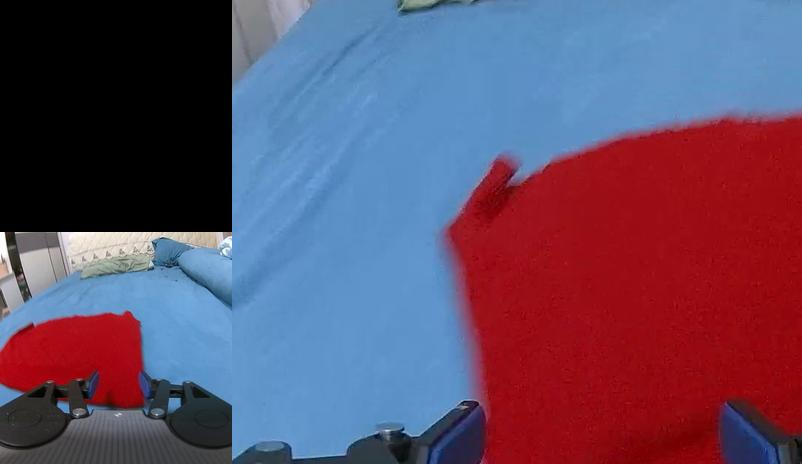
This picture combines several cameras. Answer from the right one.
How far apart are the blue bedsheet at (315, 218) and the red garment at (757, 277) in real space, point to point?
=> 12.7in
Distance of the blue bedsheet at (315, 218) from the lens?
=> 16.3in
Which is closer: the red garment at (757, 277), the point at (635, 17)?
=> the red garment at (757, 277)
